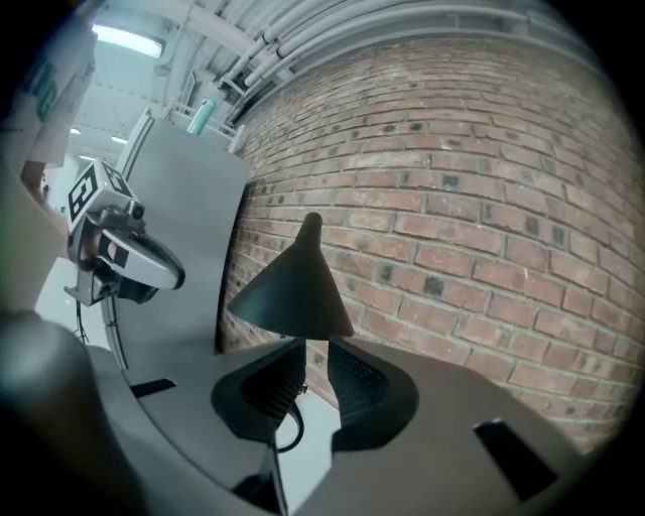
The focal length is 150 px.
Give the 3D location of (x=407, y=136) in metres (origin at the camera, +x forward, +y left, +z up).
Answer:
(0.310, -0.232, 0.332)

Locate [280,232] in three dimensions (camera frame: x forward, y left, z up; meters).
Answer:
(0.542, 0.150, 0.101)

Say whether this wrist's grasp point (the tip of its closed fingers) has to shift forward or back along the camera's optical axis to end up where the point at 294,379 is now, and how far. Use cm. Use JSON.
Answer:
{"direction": "back", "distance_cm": 2.2}

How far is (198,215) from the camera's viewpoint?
51.2 centimetres

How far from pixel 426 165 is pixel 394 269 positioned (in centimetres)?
26.2

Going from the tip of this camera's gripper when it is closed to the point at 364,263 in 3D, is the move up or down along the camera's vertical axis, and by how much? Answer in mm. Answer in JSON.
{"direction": "up", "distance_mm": 44}

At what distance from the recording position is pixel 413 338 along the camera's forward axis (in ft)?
0.880

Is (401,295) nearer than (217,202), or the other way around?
(401,295)

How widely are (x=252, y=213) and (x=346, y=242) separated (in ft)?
1.739

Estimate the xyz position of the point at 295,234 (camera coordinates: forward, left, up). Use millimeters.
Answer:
(494, 85, 84)

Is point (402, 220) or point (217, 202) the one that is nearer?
point (402, 220)

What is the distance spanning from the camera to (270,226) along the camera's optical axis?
1.912 feet

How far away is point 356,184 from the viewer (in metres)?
0.388

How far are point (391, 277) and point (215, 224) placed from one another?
70.4 centimetres

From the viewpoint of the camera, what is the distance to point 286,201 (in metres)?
0.545

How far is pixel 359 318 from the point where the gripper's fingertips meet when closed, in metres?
0.271

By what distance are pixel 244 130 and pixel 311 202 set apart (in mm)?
1364

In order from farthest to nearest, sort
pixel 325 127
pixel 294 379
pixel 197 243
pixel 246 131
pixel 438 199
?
pixel 246 131
pixel 197 243
pixel 325 127
pixel 438 199
pixel 294 379

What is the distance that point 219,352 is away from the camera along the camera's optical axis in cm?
76.6

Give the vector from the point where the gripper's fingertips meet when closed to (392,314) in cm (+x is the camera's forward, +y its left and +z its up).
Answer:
(19.5, -16.1, -6.7)

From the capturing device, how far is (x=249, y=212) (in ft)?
2.305

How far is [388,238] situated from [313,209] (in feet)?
0.817

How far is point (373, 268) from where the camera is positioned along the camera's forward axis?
1.117 feet

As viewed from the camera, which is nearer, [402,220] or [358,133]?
[402,220]

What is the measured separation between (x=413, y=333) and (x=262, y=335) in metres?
0.519

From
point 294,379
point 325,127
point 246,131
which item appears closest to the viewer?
point 294,379

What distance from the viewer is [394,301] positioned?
0.303 m
